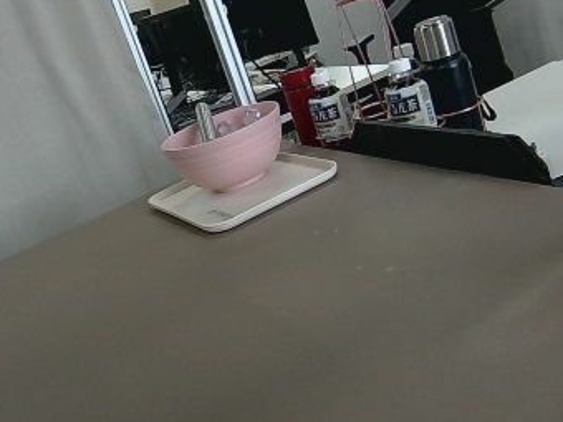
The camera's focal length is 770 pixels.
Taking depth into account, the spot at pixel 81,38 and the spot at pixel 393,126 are 106.4 centimeters apart.
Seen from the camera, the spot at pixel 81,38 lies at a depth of 184.8 centimeters.
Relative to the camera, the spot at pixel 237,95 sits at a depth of 139.6 centimeters.
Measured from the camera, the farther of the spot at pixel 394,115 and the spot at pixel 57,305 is the spot at pixel 394,115.
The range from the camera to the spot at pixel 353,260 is 80.7 centimeters.
